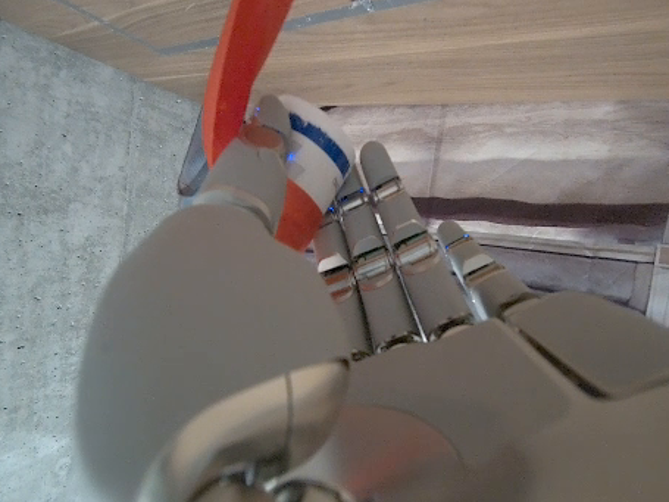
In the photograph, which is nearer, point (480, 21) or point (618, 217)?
point (480, 21)

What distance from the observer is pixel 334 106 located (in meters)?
0.688

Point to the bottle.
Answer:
(293, 140)

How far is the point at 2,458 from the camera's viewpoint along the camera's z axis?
67.8cm

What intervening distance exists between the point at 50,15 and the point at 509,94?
708 mm

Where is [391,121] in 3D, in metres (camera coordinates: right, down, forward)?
(0.107, -0.221, 0.613)

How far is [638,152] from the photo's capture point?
1.357 ft

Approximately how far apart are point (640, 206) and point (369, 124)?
43.0 cm

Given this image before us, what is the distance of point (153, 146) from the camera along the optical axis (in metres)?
0.821

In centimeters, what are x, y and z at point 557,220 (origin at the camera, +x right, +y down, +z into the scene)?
(31.2, -3.9, 45.2)

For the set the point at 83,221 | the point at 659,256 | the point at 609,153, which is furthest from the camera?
the point at 83,221

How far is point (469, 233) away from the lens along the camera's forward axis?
1.696ft

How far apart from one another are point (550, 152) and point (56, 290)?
957 mm

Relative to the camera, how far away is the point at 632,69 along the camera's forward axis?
1.180ft

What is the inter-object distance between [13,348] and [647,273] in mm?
1069

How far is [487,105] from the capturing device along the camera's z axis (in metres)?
0.522

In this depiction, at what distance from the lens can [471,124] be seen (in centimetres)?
53.3

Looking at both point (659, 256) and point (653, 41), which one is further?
point (659, 256)
